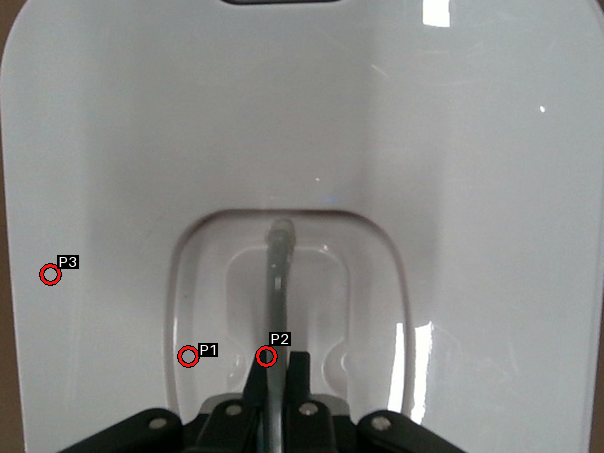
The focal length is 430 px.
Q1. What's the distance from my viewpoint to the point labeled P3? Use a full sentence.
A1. The distance between the lens and the point labeled P3 is 17.2 centimeters.

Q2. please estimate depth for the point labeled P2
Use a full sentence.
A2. The point labeled P2 has a depth from the camera of 15.6 centimeters.

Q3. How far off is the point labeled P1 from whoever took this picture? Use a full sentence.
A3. The camera sees the point labeled P1 at a depth of 17.3 centimeters.

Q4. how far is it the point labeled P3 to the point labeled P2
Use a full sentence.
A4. As the crow flies, the point labeled P3 to the point labeled P2 is 9.3 centimeters.

